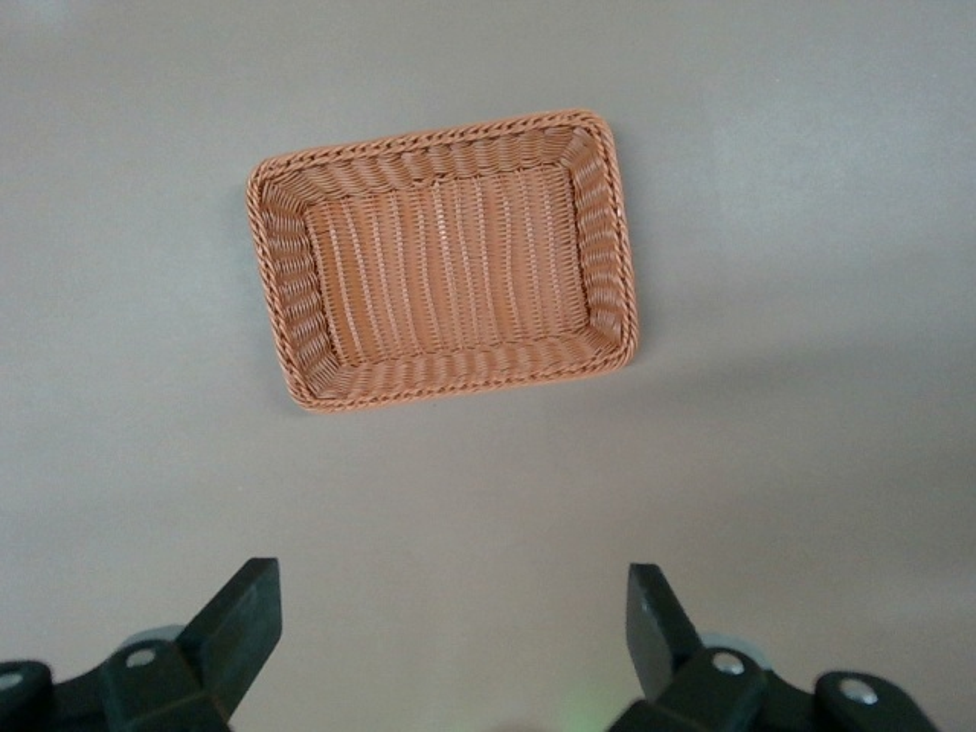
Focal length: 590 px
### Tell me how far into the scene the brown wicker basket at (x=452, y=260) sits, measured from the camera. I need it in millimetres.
It's roughly 609 millimetres from the lens.

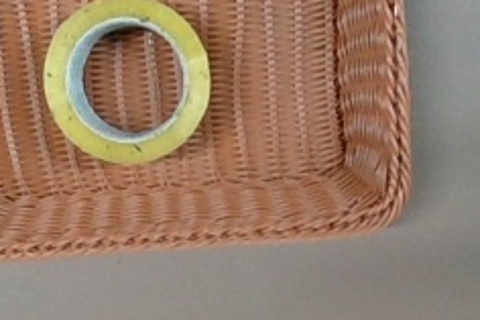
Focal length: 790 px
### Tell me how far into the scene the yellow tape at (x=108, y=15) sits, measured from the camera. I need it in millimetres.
It's roughly 520 millimetres from the lens.

